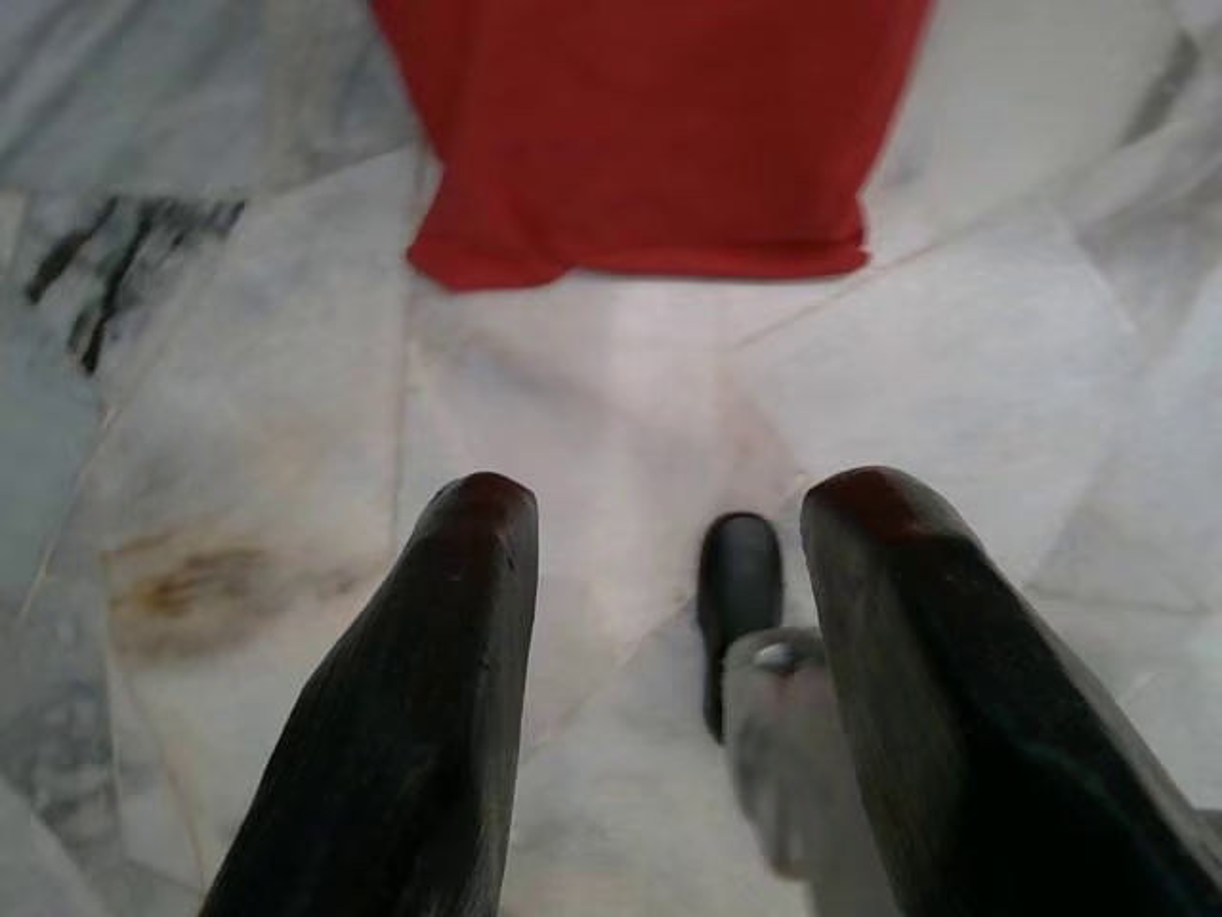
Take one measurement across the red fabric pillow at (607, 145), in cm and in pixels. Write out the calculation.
Actual span ~ 29.4 cm
Opposite edges: (434, 145), (879, 145)
Span in the image = 879 - 434 = 445 px
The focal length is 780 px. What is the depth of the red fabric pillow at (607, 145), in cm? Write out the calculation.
Depth = focal length * actual span / span in the image = 780 * 29.4 / 445 = 51.5 cm
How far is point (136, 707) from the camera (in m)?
0.666
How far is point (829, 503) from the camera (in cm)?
9.6
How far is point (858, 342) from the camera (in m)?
0.630
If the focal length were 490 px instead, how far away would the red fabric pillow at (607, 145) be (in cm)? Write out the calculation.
Depth = focal length * actual span / span in the image = 490 * 29.4 / 445 = 32.4 cm
